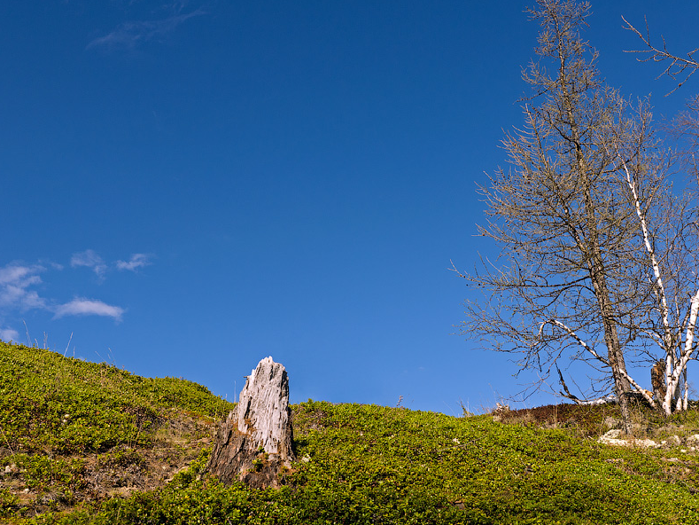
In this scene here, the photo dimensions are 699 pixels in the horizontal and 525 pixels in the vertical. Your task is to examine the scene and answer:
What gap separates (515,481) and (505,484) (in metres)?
0.27

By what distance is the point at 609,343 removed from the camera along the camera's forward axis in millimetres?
13498

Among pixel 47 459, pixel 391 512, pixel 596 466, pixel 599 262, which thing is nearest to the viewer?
pixel 391 512

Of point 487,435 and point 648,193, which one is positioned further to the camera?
point 648,193

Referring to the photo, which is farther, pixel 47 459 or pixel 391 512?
pixel 47 459

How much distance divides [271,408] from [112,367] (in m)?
6.84

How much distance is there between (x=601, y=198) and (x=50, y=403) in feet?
45.5

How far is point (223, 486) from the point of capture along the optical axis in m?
7.18

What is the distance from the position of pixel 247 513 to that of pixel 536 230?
34.1 ft

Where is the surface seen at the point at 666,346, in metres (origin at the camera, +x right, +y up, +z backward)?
(8.83, -2.33, -14.51)

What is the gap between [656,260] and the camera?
15275mm

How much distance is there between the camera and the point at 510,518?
21.8ft

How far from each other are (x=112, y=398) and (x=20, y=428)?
2064mm

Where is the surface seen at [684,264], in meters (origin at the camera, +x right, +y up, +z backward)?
(10.41, -0.07, -16.19)

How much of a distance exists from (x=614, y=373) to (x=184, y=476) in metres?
10.8

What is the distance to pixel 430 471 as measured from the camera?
8.32m

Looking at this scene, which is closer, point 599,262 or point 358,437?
point 358,437

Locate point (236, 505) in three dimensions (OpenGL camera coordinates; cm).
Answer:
(-141, -305, -649)

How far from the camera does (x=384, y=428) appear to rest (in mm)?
10333

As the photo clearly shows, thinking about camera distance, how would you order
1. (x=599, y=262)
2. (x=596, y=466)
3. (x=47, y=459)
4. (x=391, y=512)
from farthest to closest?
(x=599, y=262), (x=596, y=466), (x=47, y=459), (x=391, y=512)

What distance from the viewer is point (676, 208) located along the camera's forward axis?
16284 mm

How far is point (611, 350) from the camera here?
13.5 m

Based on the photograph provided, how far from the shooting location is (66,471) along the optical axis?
25.0 feet
